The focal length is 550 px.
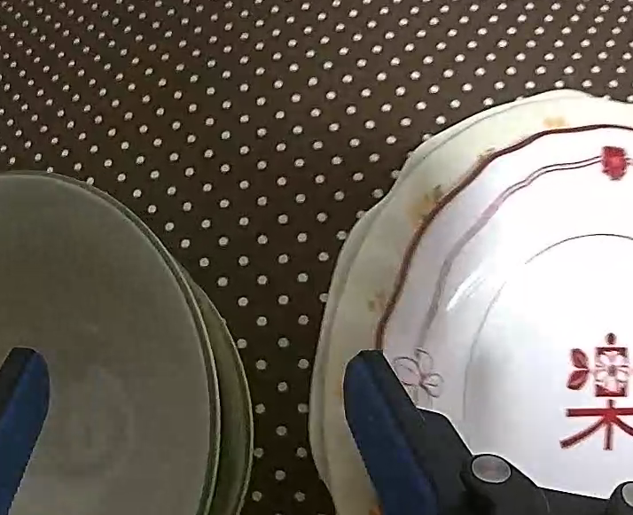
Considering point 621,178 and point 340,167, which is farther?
point 340,167

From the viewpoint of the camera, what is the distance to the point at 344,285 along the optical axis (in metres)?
0.176

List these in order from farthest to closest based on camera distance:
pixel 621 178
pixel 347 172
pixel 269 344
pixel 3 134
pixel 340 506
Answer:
pixel 3 134 > pixel 347 172 > pixel 269 344 > pixel 621 178 > pixel 340 506

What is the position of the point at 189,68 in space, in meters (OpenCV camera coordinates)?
(-0.061, -0.094, 0.255)

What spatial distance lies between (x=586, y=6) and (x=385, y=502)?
11.00 inches

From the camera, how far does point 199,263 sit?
22.3cm

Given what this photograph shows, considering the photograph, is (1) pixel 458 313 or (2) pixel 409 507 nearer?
(2) pixel 409 507

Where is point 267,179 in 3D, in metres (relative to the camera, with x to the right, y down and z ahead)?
(-0.021, -0.033, 0.233)

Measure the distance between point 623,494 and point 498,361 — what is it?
0.324 ft

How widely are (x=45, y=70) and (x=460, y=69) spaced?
0.728 ft

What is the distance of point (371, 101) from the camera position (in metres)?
0.243

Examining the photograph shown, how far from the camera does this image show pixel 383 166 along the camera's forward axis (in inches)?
9.16

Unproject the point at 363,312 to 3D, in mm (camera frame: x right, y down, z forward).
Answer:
(15, 17, 167)

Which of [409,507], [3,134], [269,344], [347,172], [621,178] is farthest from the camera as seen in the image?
[3,134]

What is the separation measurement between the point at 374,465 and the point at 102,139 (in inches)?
8.23

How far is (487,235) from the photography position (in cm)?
17.2

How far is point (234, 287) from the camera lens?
0.718ft

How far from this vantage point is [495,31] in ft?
0.827

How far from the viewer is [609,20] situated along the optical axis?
25.2cm

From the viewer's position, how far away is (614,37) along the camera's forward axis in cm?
24.8

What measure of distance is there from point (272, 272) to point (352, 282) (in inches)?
2.16

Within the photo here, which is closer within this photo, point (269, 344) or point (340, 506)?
point (340, 506)

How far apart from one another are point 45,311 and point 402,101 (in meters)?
0.179
